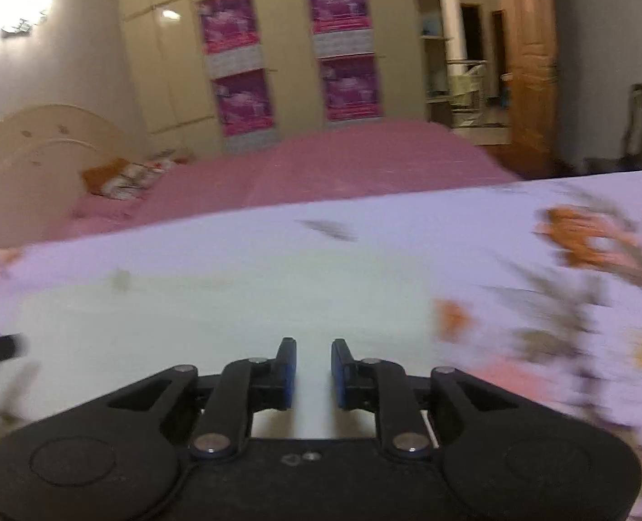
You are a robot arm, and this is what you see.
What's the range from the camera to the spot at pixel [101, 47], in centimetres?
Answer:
approximately 156.0 cm
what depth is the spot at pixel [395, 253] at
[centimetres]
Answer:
approximately 27.9 cm
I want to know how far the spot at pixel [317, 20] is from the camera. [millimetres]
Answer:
approximately 1902 mm
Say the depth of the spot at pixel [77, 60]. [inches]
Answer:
approximately 53.5 in
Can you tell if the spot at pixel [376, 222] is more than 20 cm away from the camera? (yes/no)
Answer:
yes
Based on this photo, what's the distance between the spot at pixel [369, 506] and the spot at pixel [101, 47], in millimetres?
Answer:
approximately 2578 mm
